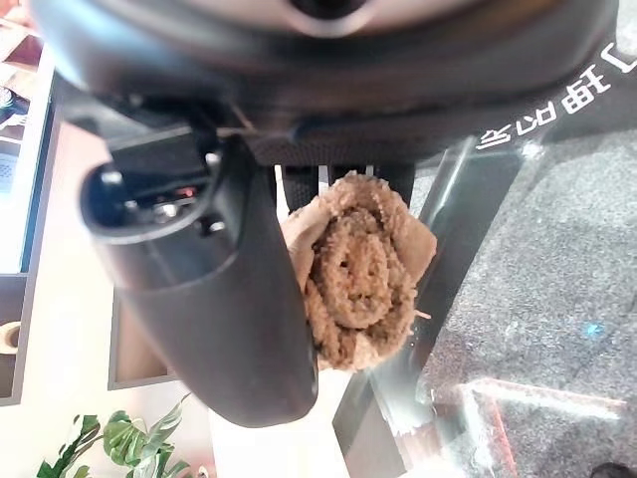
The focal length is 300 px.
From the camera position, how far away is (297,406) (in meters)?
0.09

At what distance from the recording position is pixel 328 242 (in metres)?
0.09

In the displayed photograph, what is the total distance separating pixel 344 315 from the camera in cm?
8.8

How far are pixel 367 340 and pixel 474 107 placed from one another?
66 mm

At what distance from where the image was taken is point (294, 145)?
66 millimetres

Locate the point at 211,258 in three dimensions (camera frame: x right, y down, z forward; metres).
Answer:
(-0.020, 0.002, 0.058)

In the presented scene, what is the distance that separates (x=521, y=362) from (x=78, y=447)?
141.4 centimetres

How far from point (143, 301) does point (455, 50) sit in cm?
7.2

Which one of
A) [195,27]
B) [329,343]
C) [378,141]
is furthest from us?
[329,343]

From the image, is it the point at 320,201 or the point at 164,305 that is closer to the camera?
the point at 164,305

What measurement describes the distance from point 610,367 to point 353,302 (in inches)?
24.08

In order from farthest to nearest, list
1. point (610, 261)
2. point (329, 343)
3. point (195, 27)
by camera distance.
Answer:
point (610, 261), point (329, 343), point (195, 27)

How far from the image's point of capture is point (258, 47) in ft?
0.15

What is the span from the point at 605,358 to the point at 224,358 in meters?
0.64

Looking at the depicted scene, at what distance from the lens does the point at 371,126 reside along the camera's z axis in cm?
6.0

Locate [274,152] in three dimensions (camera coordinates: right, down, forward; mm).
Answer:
(-10, -21, 69)

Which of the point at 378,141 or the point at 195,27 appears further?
the point at 378,141

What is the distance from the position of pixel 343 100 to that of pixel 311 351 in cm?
6.7

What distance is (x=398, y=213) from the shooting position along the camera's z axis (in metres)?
0.09

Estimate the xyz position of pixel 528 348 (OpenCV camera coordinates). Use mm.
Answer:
(387, 187, 553)

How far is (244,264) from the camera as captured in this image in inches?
2.46

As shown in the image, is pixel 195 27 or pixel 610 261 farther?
pixel 610 261

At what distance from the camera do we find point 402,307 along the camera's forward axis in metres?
0.09
